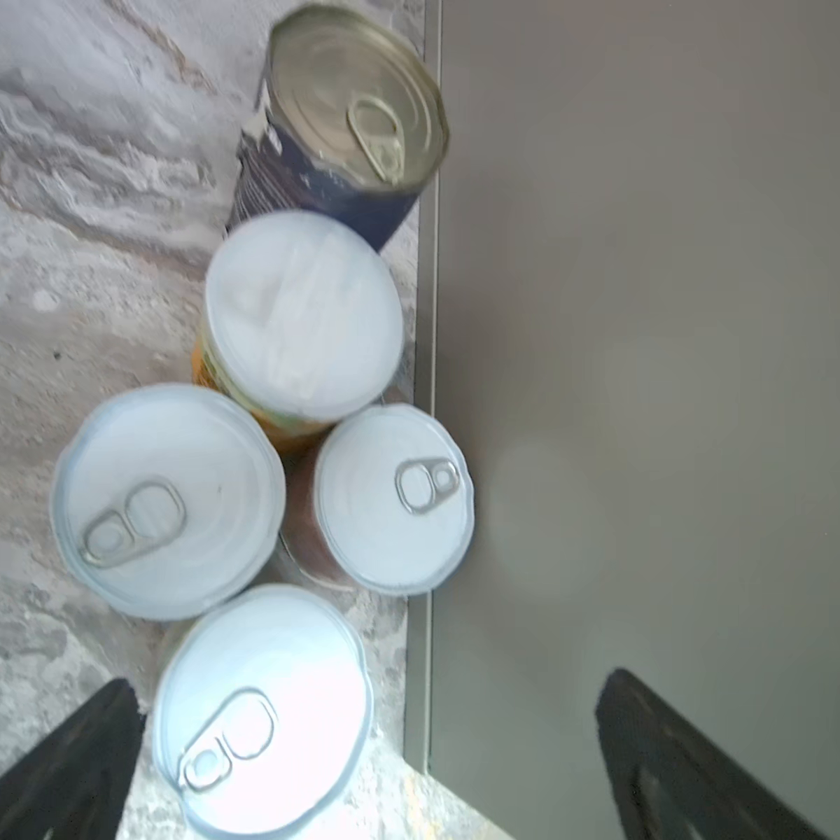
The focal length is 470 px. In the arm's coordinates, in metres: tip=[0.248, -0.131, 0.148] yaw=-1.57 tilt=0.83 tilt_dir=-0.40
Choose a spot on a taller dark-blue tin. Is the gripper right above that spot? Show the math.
Taller dark-blue tin: pixel (355, 95)
Spot straight below the gripper: (272, 654)
Offset right in the picture ≈ 0.009 m
Offset up in the picture ≈ 0.186 m
Picture right, in the arm's axes = (cos(yaw), sin(yaw)) = (cos(-1.57), sin(-1.57)) = (0.001, -1.000)
Picture up, in the arm's axes = (-sin(yaw), cos(yaw)) = (1.000, 0.001)
Move = offset right · picture right + offset up · picture up = 0.009 · (0.001, -1.000) + 0.186 · (1.000, 0.001) = (0.186, -0.009) m
New position = tip + move = (0.248, -0.131) + (0.186, -0.009) = (0.434, -0.140) m
Distance to move = √(0.186² + (-0.009)²) = 0.186 m
Lined up (within 0.02 m)? 0.186 ≥ 0.02, so no
